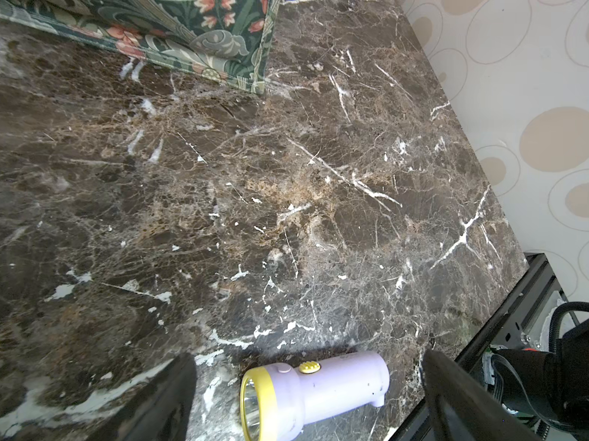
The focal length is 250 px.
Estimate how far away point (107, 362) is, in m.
0.159
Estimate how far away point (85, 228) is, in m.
0.174
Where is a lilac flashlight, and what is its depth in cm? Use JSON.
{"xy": [287, 398], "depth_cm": 16.4}
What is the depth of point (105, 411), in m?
0.153
